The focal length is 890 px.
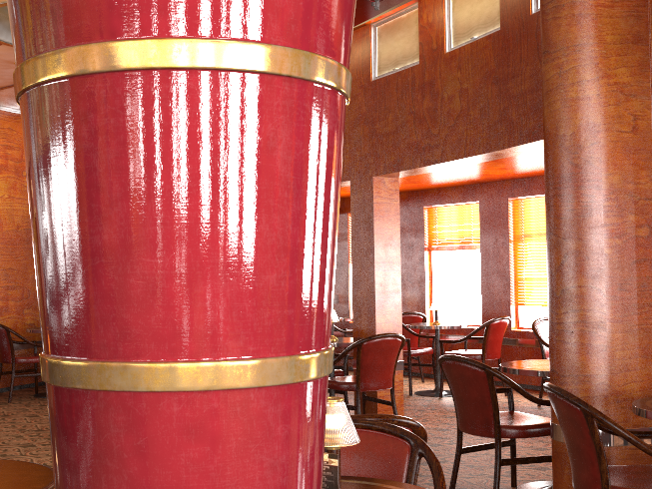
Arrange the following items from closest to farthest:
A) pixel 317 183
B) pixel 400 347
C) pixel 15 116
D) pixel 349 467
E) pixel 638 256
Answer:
1. pixel 317 183
2. pixel 349 467
3. pixel 638 256
4. pixel 400 347
5. pixel 15 116

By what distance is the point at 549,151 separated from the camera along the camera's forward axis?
14.2 ft

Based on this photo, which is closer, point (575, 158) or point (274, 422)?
point (274, 422)

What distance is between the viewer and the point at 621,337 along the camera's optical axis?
4161 mm

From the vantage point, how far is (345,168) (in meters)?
7.63

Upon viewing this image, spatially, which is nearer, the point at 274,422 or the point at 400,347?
the point at 274,422

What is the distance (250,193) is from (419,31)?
6.36 m

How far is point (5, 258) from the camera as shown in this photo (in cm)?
974

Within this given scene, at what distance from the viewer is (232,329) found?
2.08ft

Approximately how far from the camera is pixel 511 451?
521cm

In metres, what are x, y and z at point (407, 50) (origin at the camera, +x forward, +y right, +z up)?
(6.96, 0.64, 1.52)

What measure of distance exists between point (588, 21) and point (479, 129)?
191 cm

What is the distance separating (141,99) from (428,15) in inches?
248

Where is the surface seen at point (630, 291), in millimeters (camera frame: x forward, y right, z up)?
(4183, 1405, -219)

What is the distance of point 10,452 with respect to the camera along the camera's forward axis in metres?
6.30

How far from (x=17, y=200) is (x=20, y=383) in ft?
6.87

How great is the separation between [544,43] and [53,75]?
158 inches

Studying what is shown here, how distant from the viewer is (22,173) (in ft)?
32.9

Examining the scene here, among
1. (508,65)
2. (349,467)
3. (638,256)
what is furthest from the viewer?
(508,65)

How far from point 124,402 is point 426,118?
620cm

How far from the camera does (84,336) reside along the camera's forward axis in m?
0.64

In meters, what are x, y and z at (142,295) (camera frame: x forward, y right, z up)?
(0.62, -0.13, -0.04)

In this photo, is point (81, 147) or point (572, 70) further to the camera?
point (572, 70)
